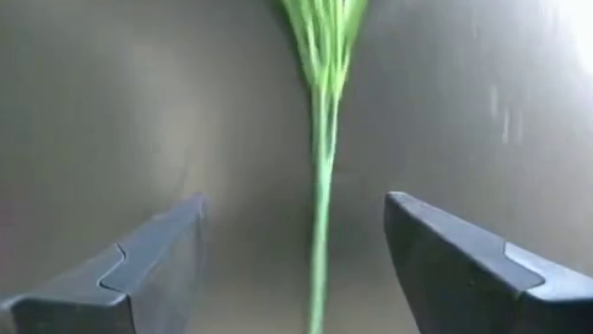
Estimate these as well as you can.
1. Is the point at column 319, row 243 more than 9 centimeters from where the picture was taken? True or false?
True.
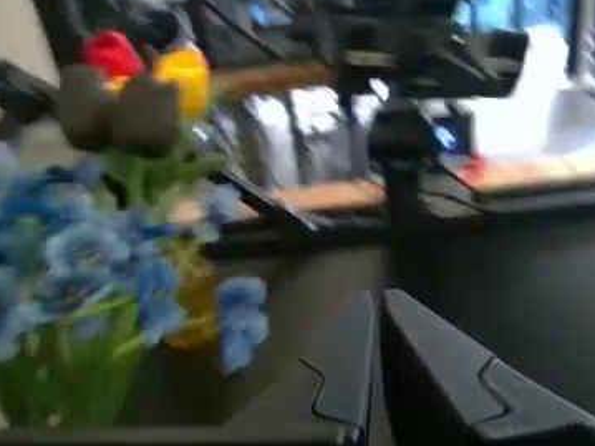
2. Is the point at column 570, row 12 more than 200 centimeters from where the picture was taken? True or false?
True.
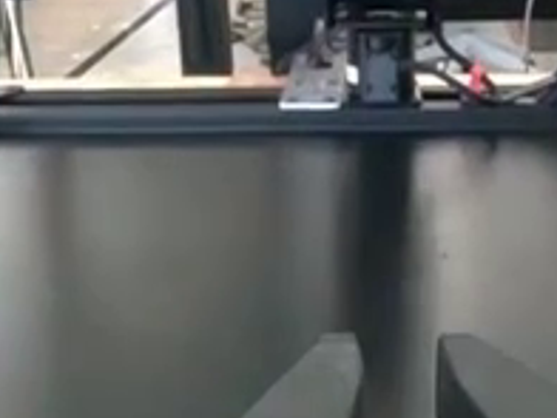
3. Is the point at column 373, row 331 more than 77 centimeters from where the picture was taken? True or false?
False.
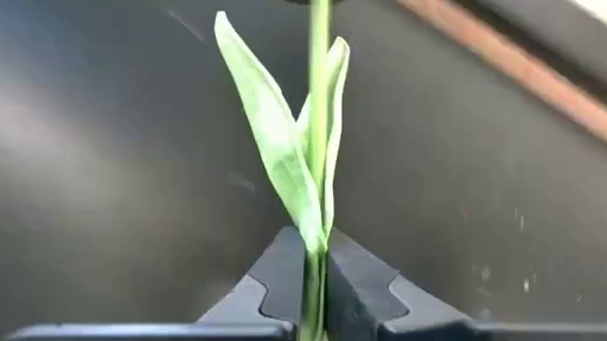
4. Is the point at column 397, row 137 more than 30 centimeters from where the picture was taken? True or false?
False.
